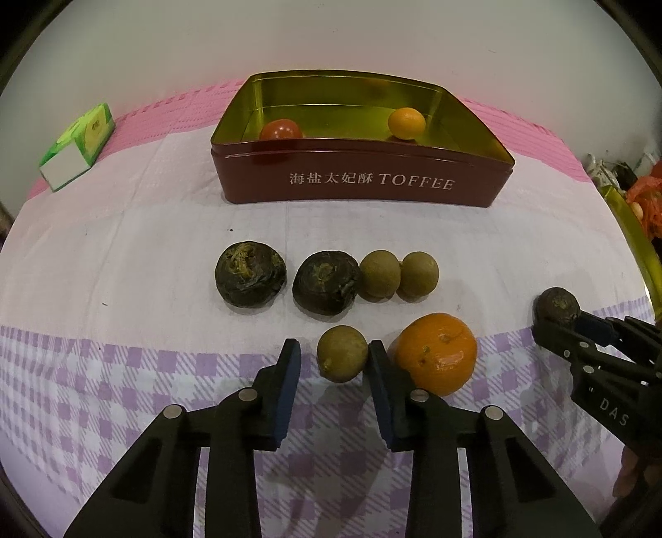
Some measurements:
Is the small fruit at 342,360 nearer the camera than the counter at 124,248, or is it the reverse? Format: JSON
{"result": "small fruit"}
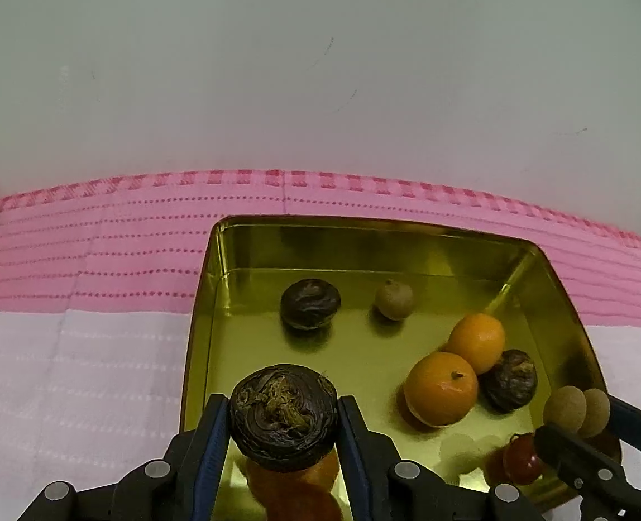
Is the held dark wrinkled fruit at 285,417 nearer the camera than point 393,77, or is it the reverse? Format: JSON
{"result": "held dark wrinkled fruit at 285,417"}
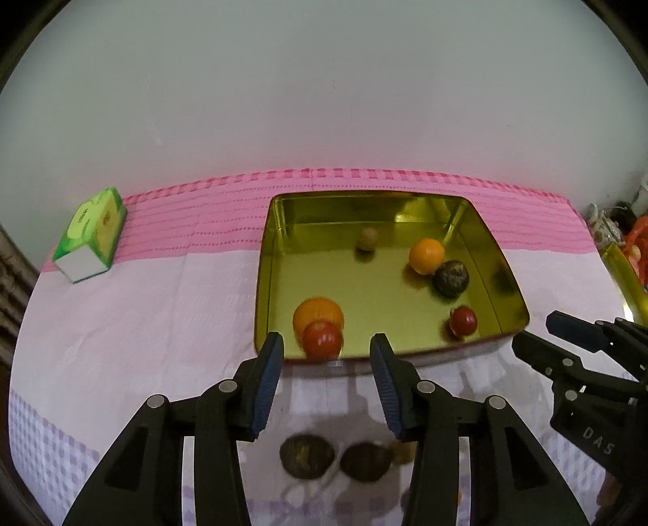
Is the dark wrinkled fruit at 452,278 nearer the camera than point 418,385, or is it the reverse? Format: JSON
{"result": "point 418,385"}
